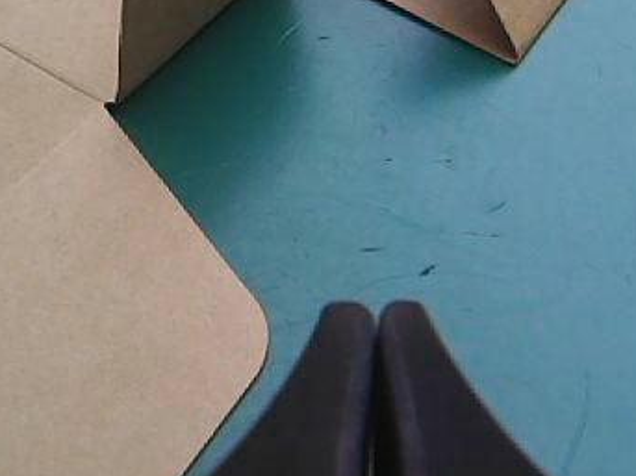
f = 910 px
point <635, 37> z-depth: 32.4 cm
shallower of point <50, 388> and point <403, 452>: point <403, 452>
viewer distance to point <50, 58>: 32.1 cm
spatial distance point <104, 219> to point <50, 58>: 7.0 cm
